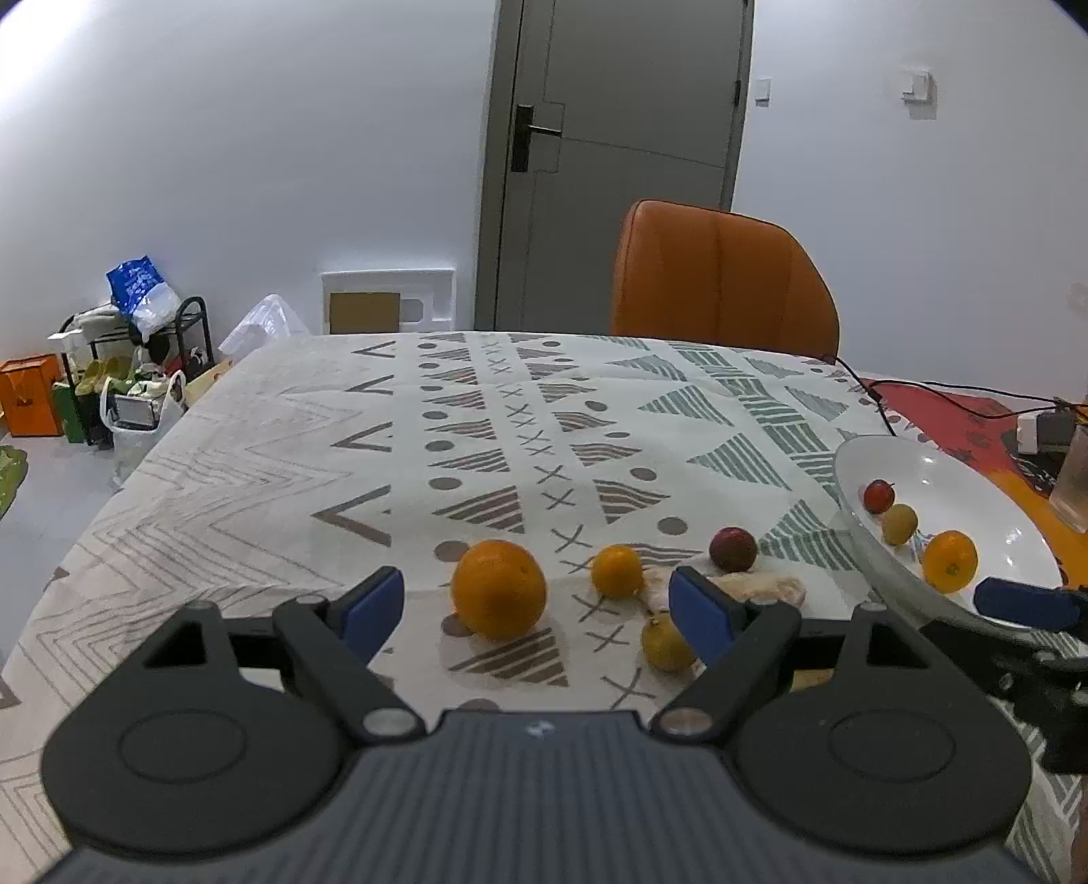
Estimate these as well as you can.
**Question:** Quick check: width of the big orange?
**Answer:** 4.0 cm

**Question:** Which is the more distant of the red-orange mat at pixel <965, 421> and the yellow-green fruit at pixel <667, 643>?
**Answer:** the red-orange mat

**Question:** The orange chair and the greenish fruit at pixel <899, 524>: which is further from the camera?
**Answer:** the orange chair

**Question:** In this picture, how far from the camera is the big orange?
**Answer:** 19.1 cm

**Question:** Estimate the distance from the camera to the dark red fruit at pixel <733, 548>.
**Answer:** 24.4 cm

